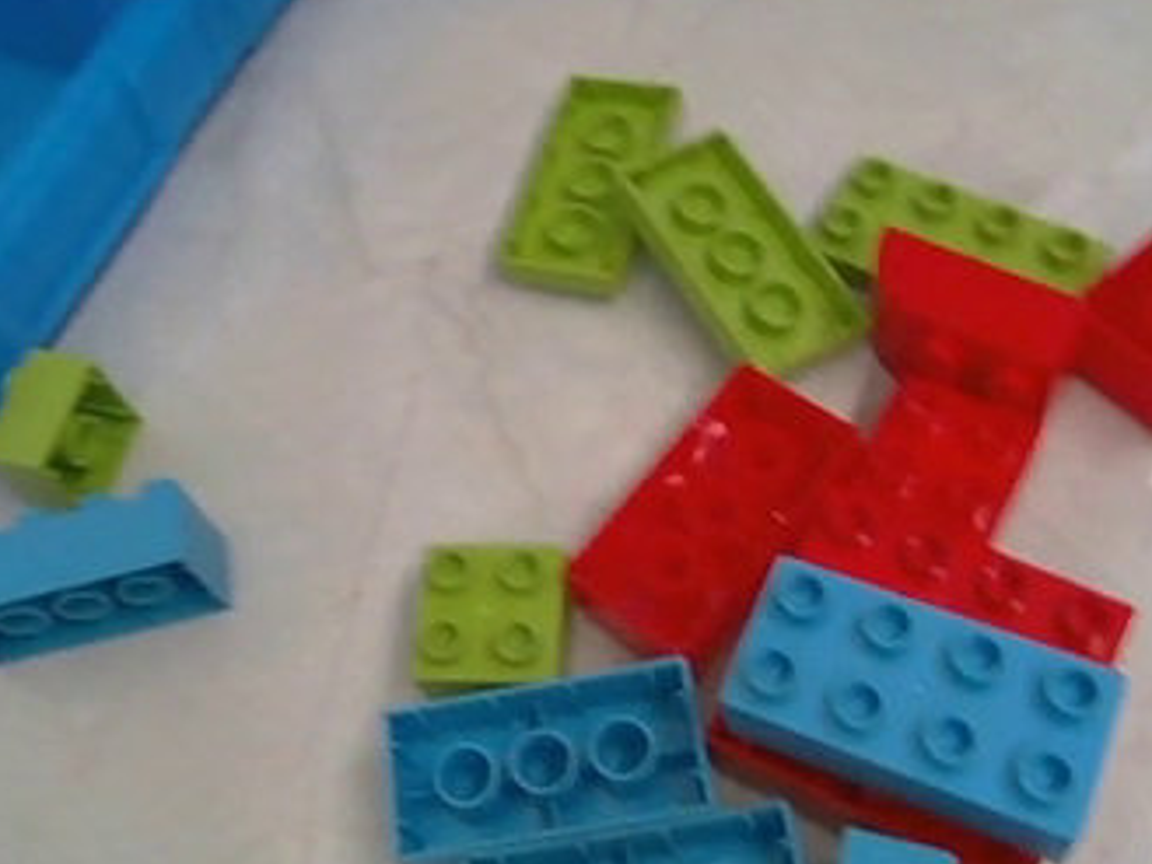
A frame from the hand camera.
1. Tell me how long the blue brick seen at 968,718 is, end to end.
I'd say 6.3 centimeters.
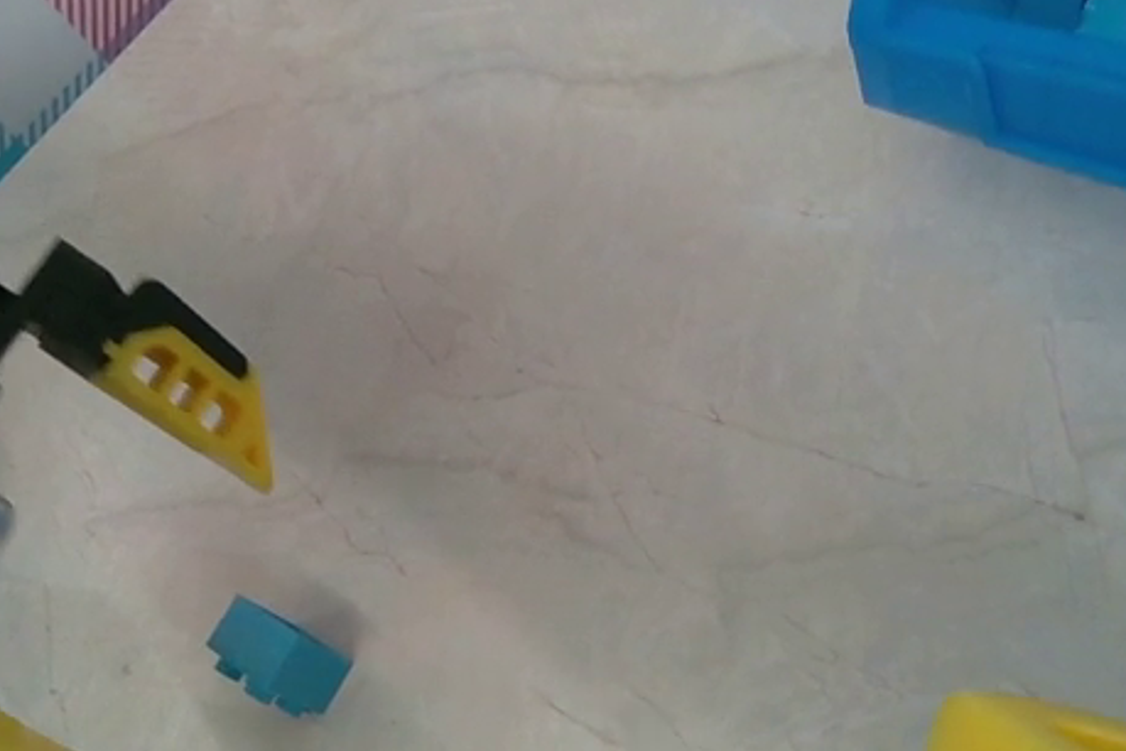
2. Tell me how long the blue lego seen at 271,654 is, end to end.
I'd say 4.3 centimeters.
